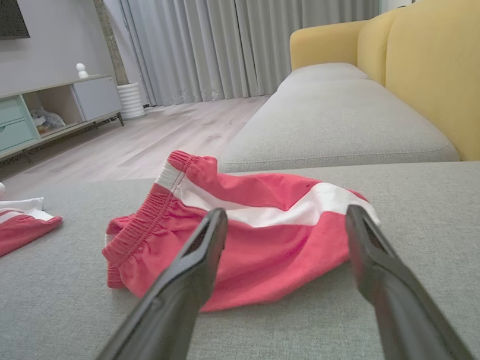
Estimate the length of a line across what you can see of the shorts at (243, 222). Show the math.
Actual size: about 12.0 cm
Edges: (225, 309), (254, 174)
Apparent size = sqrt((254 - 225)^2 + (309 - 174)^2) = 138 px
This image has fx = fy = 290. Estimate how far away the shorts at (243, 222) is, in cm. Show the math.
Distance from the camera = focal length * actual size / apparent size = 290 * 12.0 / 138 = 25.2 cm
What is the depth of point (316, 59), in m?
2.705
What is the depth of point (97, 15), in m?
3.057
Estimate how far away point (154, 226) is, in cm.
22.9
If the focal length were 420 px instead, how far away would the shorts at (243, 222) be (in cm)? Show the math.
Distance from the camera = focal length * actual size / apparent size = 420 * 12.0 / 138 = 36.5 cm
